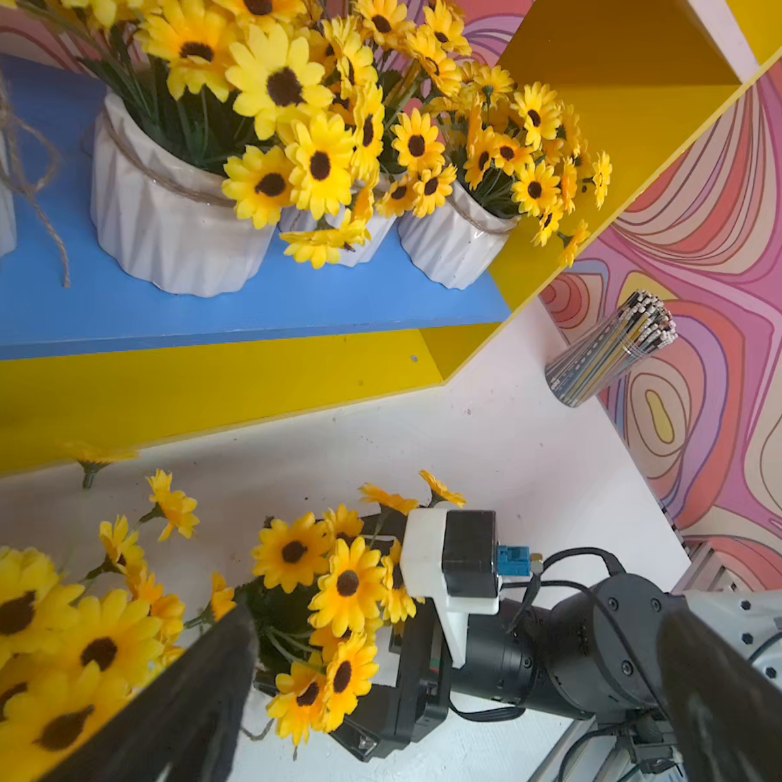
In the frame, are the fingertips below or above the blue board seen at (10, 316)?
The fingertips appear below the blue board seen at (10, 316) in the frame.
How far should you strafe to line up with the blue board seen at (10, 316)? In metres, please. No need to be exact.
Lining my fingers up with the blue board seen at (10, 316) takes a sideways move of 0.21 metres to the left.
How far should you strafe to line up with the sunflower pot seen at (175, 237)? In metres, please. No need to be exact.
Lining my fingers up with the sunflower pot seen at (175, 237) takes a sideways move of 0.14 metres to the left.
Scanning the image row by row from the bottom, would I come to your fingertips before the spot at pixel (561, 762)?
No.
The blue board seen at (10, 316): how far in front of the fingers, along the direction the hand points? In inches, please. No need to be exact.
The remaining forward travel before the fingers are even with the blue board seen at (10, 316) is 5 inches.
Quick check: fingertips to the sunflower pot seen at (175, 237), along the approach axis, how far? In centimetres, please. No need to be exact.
The fingertips would draw level with the sunflower pot seen at (175, 237) after a forward move of 17 centimetres.
